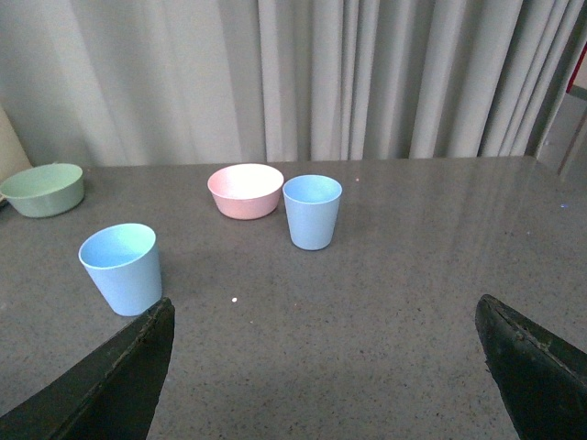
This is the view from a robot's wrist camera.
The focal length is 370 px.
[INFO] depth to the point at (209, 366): 14 in
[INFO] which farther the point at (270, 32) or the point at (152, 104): the point at (152, 104)
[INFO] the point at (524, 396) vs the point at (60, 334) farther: the point at (60, 334)
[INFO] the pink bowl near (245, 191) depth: 25 in
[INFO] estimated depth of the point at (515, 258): 19 in
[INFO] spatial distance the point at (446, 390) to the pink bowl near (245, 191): 17 in
